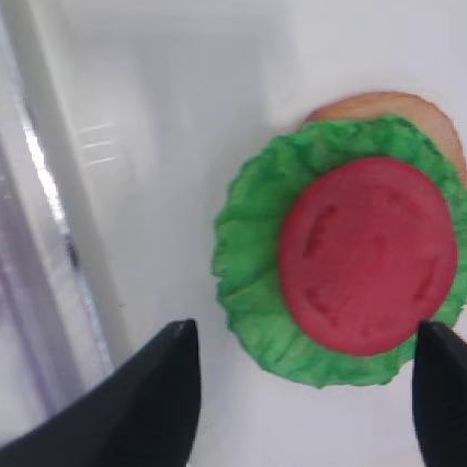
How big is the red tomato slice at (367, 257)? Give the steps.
Actual size ≈ 7.4 cm
Edge pixels: (338, 168), (397, 345)
Apparent size = sqrt((397 - 338)^2 + (345 - 168)^2) = 187 px
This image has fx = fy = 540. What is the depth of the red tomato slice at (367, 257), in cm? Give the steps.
Distance from the camera = focal length * actual size / apparent size = 540 * 7.4 / 187 = 21.4 cm
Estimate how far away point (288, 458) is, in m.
0.254
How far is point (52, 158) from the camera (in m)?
0.196
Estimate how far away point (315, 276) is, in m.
0.203
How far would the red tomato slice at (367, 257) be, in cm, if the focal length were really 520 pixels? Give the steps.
Distance from the camera = focal length * actual size / apparent size = 520 * 7.4 / 187 = 20.6 cm
